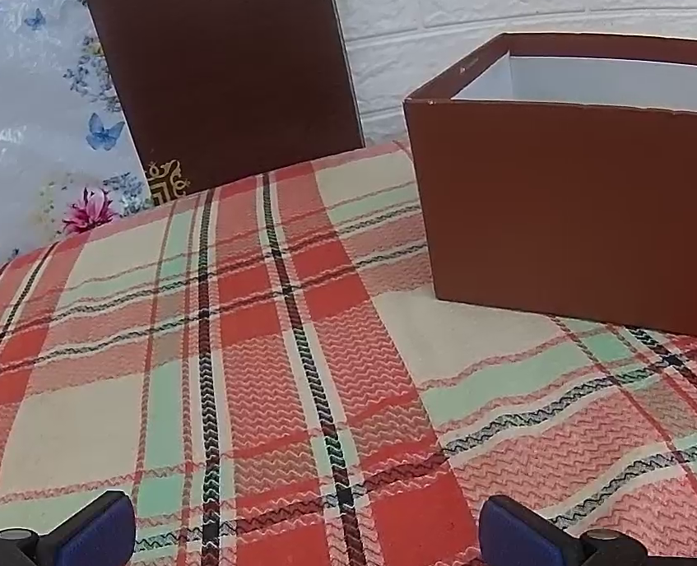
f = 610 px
1. Tell me the distance from the viewpoint to the surface at (x=665, y=104). No need to be exact. Write numbers in words.
thirty-four centimetres
2. Estimate how far from the lens the surface at (x=572, y=179) is. No need to be exact. Write numbers in words.
twenty-three centimetres
3. Tell me the distance from the viewpoint to the surface at (x=648, y=500). No need to be exact. Write numbers in words.
sixteen centimetres
4. For my depth test, please say which of the surface at (x=398, y=332) and the surface at (x=11, y=215) is the farther object.
the surface at (x=11, y=215)
